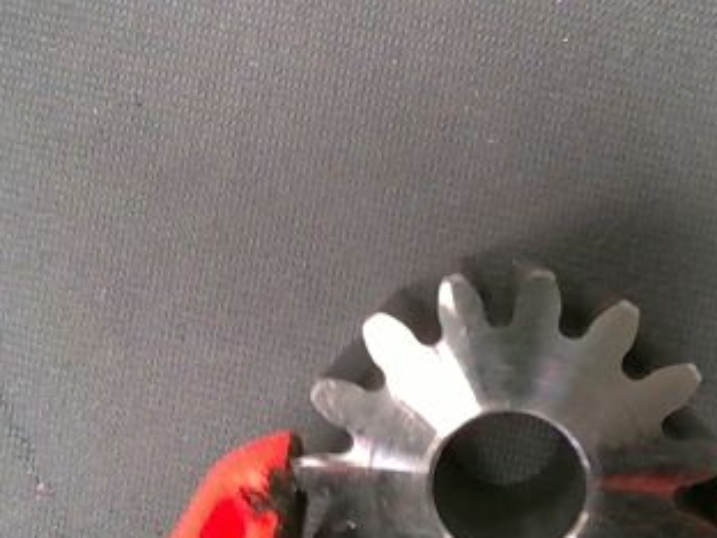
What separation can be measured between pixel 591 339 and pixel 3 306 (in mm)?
74

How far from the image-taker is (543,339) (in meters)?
0.091

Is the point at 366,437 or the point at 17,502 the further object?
the point at 17,502

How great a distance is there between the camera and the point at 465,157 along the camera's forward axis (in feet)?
0.353

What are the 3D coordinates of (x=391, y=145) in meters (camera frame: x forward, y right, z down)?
(0.109, 0.004, -0.015)

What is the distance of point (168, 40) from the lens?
11.2cm

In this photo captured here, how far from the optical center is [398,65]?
0.108m

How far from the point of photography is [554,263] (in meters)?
0.107

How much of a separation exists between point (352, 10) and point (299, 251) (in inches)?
1.18

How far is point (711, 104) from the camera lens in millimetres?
103

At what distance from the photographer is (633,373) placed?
9.3cm

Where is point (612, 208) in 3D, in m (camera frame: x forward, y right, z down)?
(0.106, 0.030, -0.007)

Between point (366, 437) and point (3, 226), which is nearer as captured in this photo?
point (366, 437)

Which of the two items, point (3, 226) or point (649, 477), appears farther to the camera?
point (3, 226)

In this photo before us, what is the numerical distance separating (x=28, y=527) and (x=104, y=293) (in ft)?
0.108

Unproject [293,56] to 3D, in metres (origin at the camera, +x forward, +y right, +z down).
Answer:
(0.110, -0.008, -0.026)

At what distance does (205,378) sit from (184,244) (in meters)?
0.017

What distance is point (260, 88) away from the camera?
0.111m

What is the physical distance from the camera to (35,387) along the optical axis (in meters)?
0.118

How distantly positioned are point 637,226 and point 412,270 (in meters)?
0.028
